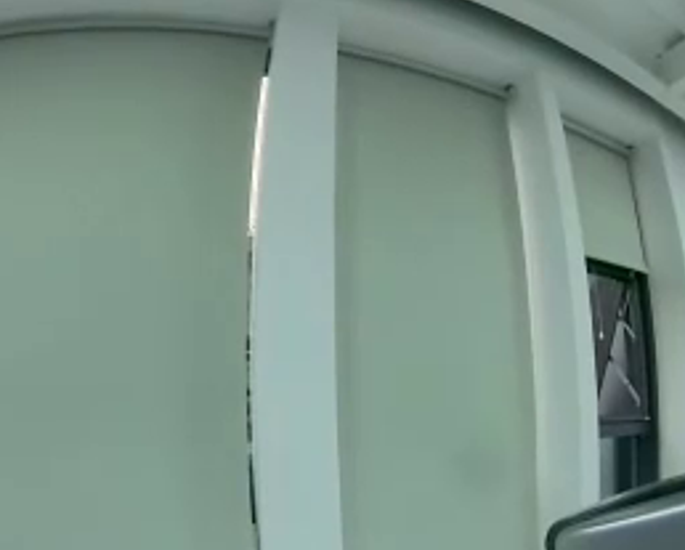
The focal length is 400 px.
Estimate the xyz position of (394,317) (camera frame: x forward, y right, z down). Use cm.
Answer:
(126.1, 16.2, 13.0)

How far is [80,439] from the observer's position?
2.984 ft

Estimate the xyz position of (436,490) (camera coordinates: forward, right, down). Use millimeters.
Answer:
(1096, 290, 664)

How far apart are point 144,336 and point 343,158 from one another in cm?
84.4

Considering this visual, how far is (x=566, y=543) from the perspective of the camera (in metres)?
0.122

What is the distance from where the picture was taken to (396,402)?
3.825 feet

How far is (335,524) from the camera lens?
2.785ft

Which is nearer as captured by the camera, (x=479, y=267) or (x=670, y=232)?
(x=479, y=267)

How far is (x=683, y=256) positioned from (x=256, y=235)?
1.892 metres

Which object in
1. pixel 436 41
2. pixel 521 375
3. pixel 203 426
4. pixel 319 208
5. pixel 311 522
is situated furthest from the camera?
pixel 436 41

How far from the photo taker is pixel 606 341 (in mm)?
1785

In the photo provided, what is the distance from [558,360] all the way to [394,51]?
134.8 cm

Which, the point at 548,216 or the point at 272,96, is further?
the point at 548,216

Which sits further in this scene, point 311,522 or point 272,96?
point 272,96

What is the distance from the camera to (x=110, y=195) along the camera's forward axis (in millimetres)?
1165

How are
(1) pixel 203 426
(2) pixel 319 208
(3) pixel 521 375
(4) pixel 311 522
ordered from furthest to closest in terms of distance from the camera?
(3) pixel 521 375, (2) pixel 319 208, (1) pixel 203 426, (4) pixel 311 522

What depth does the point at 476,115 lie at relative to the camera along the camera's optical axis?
1.668 m

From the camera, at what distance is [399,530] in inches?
40.37

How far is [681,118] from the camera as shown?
5.910ft

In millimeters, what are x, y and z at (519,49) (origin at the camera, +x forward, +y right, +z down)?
(1620, 705, -1007)

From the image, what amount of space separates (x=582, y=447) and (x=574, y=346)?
1.138 ft

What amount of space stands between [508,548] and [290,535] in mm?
821

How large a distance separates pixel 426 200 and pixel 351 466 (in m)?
0.941
